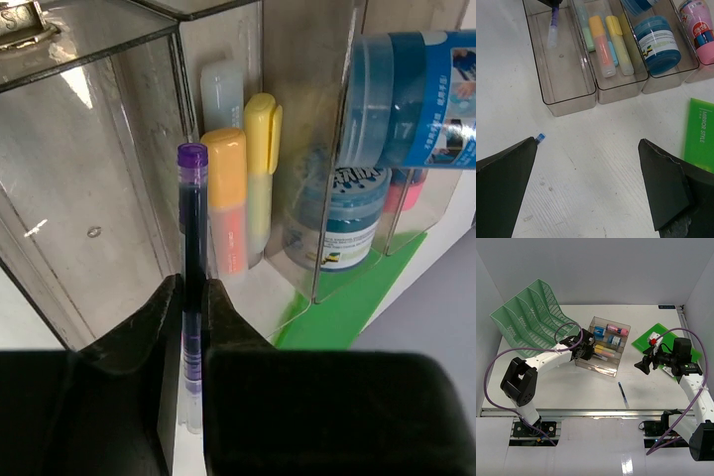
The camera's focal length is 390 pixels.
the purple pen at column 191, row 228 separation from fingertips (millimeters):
35
